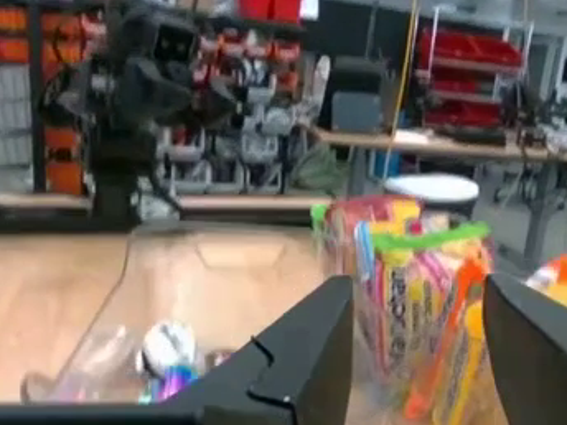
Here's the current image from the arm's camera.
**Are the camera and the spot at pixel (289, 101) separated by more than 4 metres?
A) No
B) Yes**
A)

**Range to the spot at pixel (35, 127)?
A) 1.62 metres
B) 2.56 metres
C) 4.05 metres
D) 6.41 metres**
B)

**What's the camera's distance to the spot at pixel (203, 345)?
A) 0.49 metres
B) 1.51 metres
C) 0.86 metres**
A)

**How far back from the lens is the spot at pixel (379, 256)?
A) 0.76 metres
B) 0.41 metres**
B)

